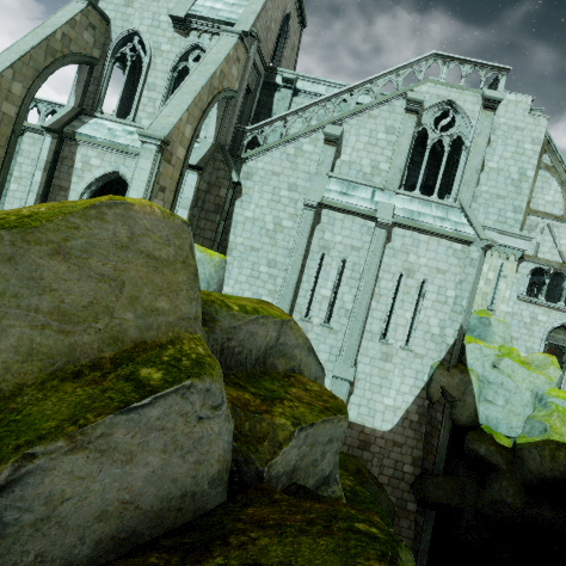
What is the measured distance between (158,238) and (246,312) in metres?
2.42

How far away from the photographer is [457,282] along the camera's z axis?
1548 centimetres

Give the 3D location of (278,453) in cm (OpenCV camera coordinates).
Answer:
(-4, 247, 582)

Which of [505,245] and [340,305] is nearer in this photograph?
[340,305]

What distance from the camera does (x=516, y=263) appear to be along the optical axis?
711 inches

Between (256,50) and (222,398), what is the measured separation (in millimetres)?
17925

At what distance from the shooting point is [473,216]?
15578 millimetres

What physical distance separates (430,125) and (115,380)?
54.8ft

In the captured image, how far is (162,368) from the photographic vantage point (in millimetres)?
4809

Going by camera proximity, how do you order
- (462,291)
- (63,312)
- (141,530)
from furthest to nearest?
(462,291)
(63,312)
(141,530)

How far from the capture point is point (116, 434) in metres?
4.01

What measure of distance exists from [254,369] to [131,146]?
14115 mm

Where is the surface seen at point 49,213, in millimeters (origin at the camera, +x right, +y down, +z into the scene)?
(-3193, -981, 5455)

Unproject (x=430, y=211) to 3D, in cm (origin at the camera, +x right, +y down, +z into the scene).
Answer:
(634, -306, 1576)

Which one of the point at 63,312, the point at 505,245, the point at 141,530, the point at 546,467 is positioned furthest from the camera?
the point at 505,245

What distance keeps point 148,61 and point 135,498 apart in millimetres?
18873

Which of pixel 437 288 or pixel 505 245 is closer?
pixel 437 288

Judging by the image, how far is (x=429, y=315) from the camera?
51.5 feet

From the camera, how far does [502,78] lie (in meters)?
15.7

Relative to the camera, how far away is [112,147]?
17.0m

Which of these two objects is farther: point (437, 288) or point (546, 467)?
point (437, 288)

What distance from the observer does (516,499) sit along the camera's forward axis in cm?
1249

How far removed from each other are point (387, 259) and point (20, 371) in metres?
13.8
